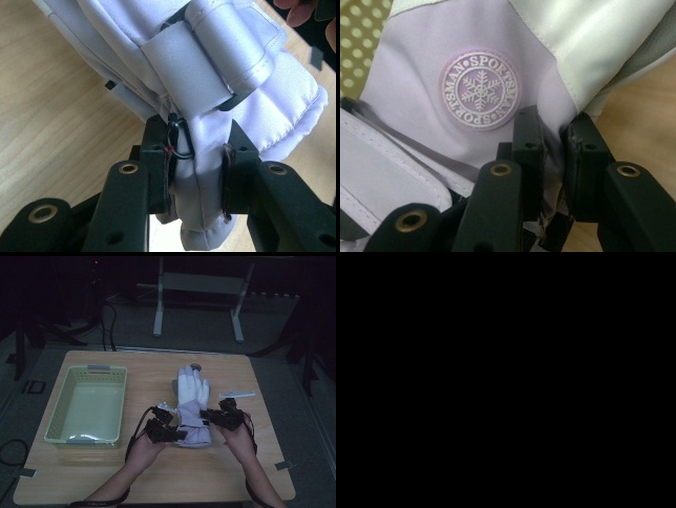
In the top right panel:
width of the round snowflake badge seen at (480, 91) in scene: 28mm.
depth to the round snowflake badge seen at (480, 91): 97mm.
